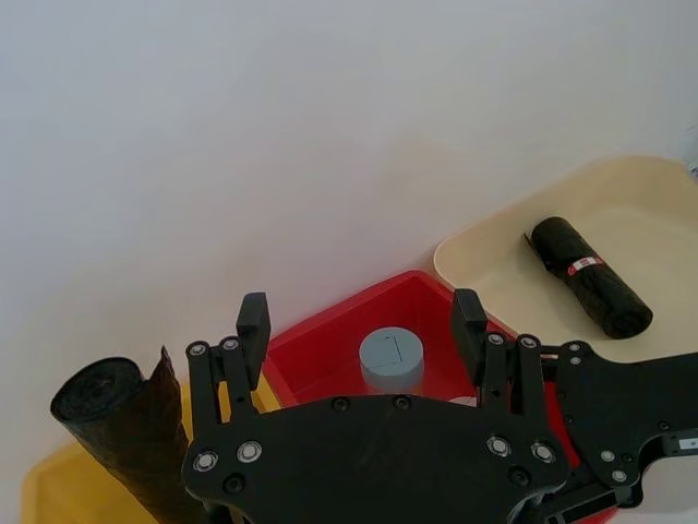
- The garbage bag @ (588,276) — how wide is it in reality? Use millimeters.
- 44 mm
